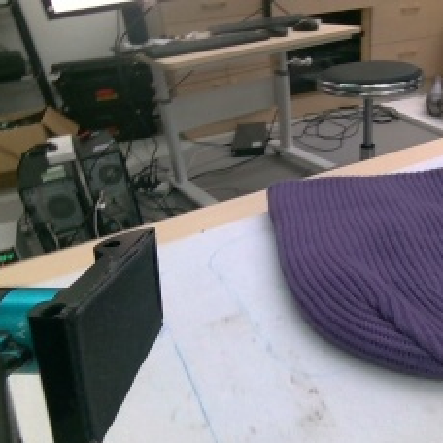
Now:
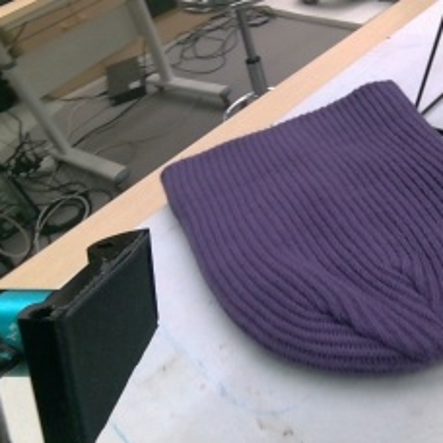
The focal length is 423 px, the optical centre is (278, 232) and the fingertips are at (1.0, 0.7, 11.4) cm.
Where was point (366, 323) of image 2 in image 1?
[406, 323]
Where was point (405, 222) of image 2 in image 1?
out of view
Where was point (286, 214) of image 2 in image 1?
[363, 236]
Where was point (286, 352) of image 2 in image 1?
[332, 329]
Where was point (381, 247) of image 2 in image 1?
[438, 278]
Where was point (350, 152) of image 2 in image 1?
[433, 207]
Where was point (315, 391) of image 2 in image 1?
[347, 369]
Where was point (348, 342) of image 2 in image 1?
[387, 334]
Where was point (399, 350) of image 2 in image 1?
[429, 352]
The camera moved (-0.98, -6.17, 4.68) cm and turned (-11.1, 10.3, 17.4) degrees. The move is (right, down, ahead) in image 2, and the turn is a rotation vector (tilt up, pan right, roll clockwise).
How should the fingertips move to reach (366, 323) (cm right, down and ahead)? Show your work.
In image 1: (406, 323)
Lens distortion: small
Without the rotation = (406, 323) rotated by (11.1, -10.3, -17.4) degrees = (334, 210)
Parallax in y = 210 - 323 = -113 px
Pixels from centre = 210 - 232 = -22 px
Depth = (focal length * move down - pixels from centre * move ahead) / parallax = (423 * (-6.17) - (-22) * 4.68) / (-113) = (-2609.91 - (-102.96)) / (-113) = -2506.95 / (-113) = 22.2 cm
Right of the camera = (x - centre x) * depth / focal length = (366 - 278) * 22.2 / 423 = 4.6 cm
Down from the camera = (y - centre y) * depth / focal length = (323 - 232) * 22.2 / 423 = 4.8 cm
From the fingertips = (right, down, depth) - fingertips = (4.6, 4.8, 22.2) - (1.0, 0.7, 11.4) = (3.6, 4.1, 10.8) cm
Between the fingers? no
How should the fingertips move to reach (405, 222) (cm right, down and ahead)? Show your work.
In image 1: out of view, so can't triangulate
Depth ≈ 27.5 cm
Right of the camera = (x - centre x) * depth / focal length = (405 - 278) * 27.5 / 423 = 8.3 cm
Down from the camera = (y - centre y) * depth / focal length = (222 - 232) * 27.5 / 423 = -0.7 cm
From the fingertips = (right, down, depth) - fingertips = (8.3, -0.7, 27.5) - (1.0, 0.7, 11.4) = (7.3, -1.4, 16.1) cm
Between the fingers? no
